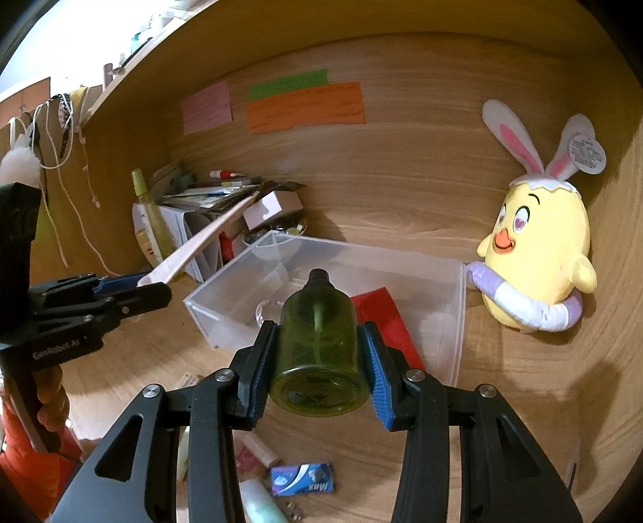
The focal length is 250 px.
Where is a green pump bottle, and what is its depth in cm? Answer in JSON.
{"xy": [320, 342], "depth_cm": 9.1}
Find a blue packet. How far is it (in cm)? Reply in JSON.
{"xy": [302, 477], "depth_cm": 14.3}
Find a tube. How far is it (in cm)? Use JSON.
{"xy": [201, 241], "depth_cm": 17.5}
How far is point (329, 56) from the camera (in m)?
0.262
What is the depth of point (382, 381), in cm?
7.7
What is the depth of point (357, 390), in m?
0.087
